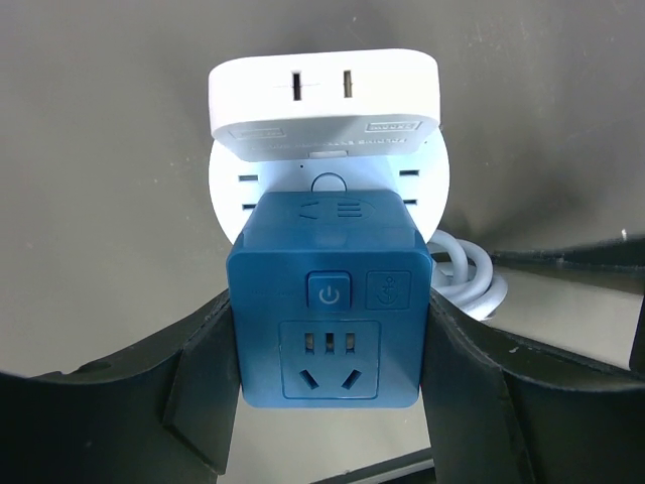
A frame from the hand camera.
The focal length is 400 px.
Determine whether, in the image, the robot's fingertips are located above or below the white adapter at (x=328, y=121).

Below

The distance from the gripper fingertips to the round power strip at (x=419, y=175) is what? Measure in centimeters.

6.1 centimeters

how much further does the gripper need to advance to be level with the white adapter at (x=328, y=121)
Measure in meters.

0.016 meters

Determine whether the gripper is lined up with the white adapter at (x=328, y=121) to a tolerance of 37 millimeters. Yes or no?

No

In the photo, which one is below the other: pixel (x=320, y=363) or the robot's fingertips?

Pixel (x=320, y=363)

